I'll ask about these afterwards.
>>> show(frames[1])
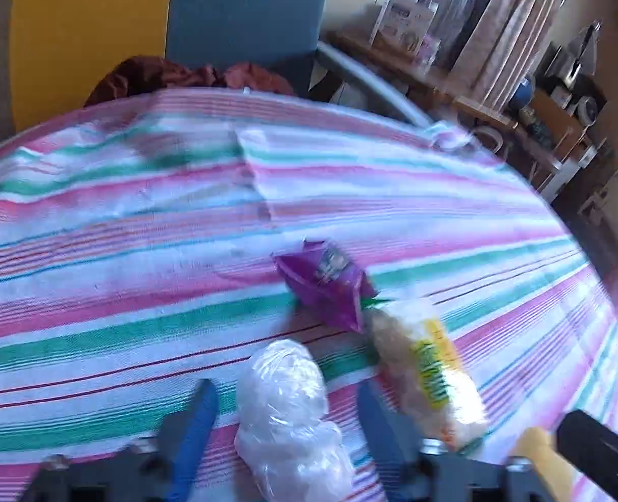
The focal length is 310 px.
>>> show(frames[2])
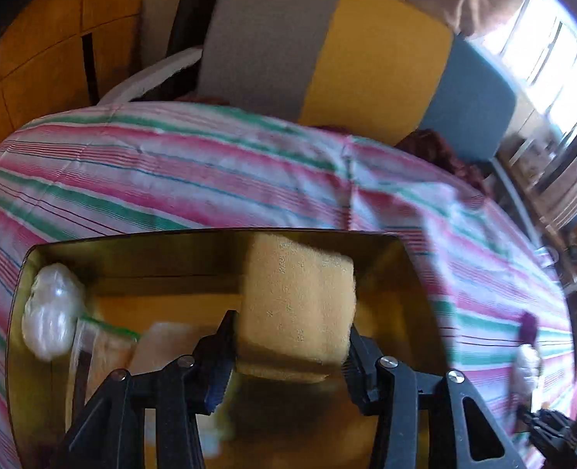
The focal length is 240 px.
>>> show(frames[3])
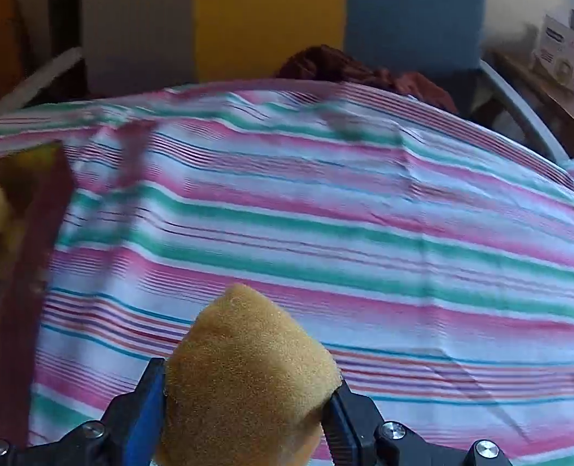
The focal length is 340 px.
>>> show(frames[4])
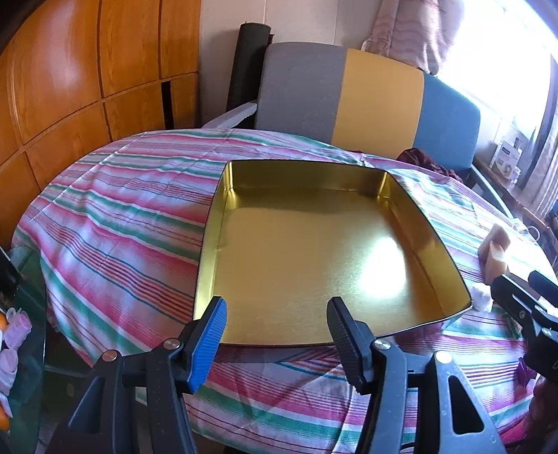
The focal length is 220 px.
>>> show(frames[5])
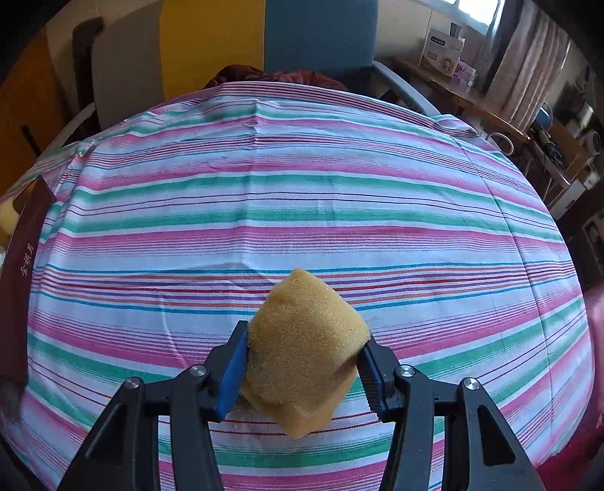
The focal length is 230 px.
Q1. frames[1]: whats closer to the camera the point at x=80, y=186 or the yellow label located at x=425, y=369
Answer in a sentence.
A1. Between the point at x=80, y=186 and the yellow label located at x=425, y=369, the one more in the foreground is the yellow label located at x=425, y=369.

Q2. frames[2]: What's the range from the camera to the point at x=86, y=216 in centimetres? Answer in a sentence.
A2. The range from the camera to the point at x=86, y=216 is 16.4 cm.

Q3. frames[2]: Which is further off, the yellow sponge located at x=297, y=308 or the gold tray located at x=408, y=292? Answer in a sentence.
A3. From the camera's viewpoint, the farther of the yellow sponge located at x=297, y=308 and the gold tray located at x=408, y=292 is the gold tray.

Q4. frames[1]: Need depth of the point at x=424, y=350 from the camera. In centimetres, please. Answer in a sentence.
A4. Seen from the camera, the point at x=424, y=350 lies at a depth of 15.0 cm.

